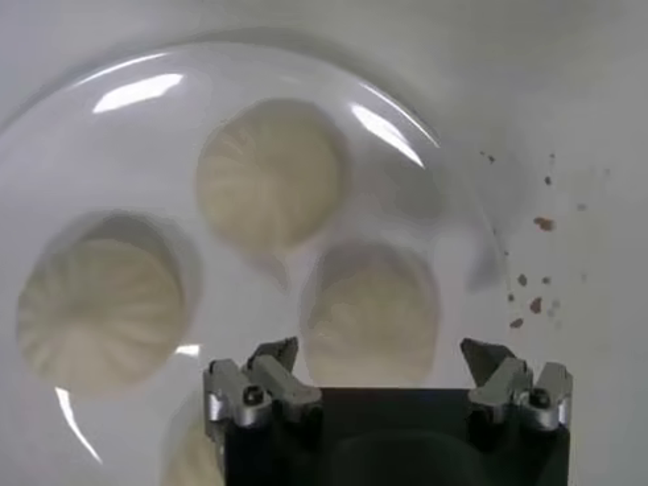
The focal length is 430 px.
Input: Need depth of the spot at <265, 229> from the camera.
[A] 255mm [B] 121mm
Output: A
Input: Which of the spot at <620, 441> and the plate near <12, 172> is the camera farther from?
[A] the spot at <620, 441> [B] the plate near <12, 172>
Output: A
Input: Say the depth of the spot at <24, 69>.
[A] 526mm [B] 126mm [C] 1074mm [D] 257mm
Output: D
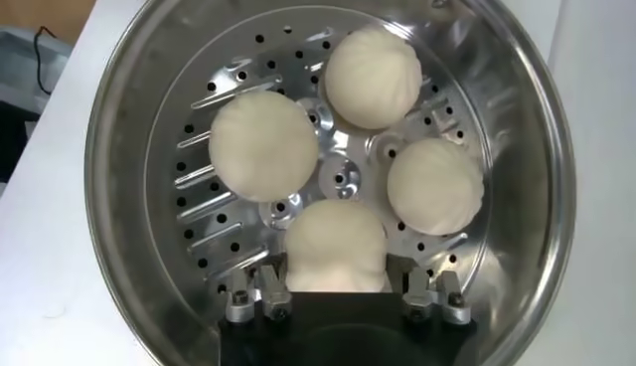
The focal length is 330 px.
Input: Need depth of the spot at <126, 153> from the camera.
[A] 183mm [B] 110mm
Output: A
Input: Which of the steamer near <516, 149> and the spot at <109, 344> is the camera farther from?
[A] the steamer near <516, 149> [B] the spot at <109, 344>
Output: B
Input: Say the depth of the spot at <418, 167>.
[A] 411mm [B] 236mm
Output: B
